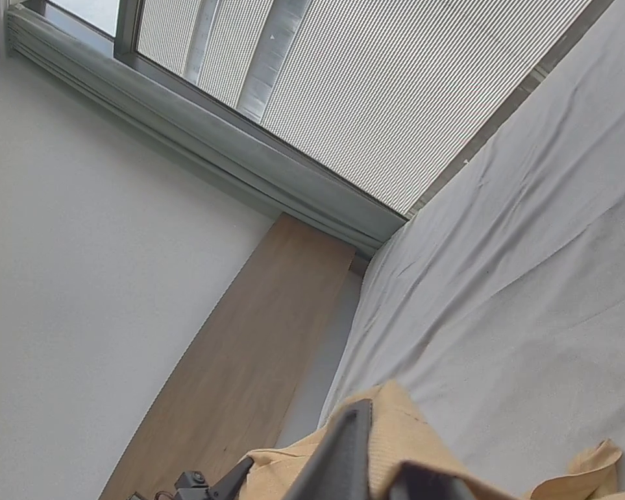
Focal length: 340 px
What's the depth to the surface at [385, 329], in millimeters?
950 millimeters
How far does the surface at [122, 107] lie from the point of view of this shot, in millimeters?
1443 millimeters
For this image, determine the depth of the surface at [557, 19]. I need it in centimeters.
74.8 centimeters
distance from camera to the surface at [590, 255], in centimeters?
36.1 centimeters
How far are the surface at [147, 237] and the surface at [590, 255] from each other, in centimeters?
144.7 centimeters
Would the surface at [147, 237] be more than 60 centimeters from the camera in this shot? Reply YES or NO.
YES
